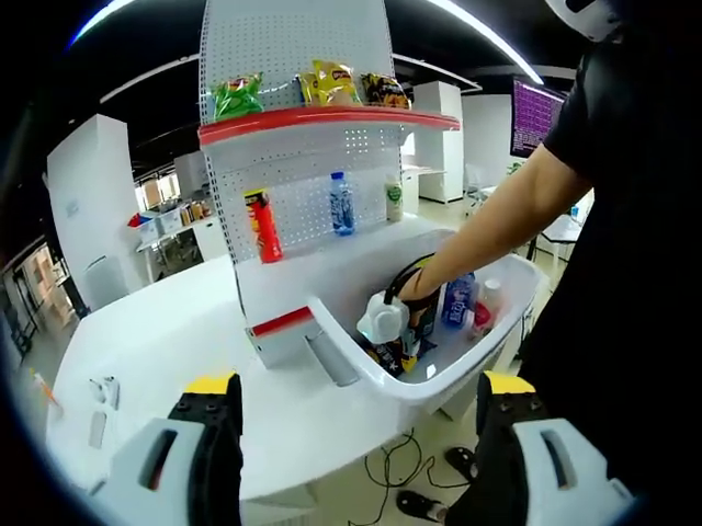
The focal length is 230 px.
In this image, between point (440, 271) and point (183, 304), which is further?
point (183, 304)

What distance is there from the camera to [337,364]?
299 mm

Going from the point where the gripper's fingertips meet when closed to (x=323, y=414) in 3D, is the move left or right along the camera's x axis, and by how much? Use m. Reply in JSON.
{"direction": "left", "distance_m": 0.069}

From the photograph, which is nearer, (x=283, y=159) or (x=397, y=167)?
(x=283, y=159)

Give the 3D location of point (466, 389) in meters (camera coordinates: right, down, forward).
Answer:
(0.450, 0.513, 0.788)

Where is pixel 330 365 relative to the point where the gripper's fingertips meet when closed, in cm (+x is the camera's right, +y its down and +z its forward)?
(-3.6, 8.6, 17.4)

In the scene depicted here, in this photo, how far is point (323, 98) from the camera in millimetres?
467

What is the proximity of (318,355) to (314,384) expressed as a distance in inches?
8.02

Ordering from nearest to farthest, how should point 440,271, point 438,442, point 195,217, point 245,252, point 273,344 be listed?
point 440,271 < point 273,344 < point 245,252 < point 438,442 < point 195,217

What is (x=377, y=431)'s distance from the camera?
356 millimetres

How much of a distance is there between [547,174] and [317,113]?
0.40 meters

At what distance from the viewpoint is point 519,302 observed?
0.30m

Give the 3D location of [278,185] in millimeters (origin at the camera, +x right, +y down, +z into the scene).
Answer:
(-252, -252, 662)

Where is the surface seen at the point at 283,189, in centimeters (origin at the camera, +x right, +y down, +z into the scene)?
(-23.7, -24.4, 67.5)

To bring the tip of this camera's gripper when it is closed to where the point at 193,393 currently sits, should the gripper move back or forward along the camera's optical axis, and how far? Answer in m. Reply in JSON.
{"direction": "back", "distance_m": 0.055}

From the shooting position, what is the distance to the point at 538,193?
20.1cm

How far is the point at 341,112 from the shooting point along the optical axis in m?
0.40

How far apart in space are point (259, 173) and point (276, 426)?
0.67 metres

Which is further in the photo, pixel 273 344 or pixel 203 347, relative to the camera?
pixel 203 347

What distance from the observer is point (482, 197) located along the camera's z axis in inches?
95.03

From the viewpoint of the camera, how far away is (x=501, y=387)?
0.08m

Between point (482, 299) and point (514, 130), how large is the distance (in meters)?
0.71

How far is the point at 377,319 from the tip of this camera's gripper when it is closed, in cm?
22.8

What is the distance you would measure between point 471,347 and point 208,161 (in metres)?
0.87

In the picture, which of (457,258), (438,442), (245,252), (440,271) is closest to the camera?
(457,258)

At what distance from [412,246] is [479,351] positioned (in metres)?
0.34

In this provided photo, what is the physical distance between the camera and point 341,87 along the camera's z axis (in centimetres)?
43.9
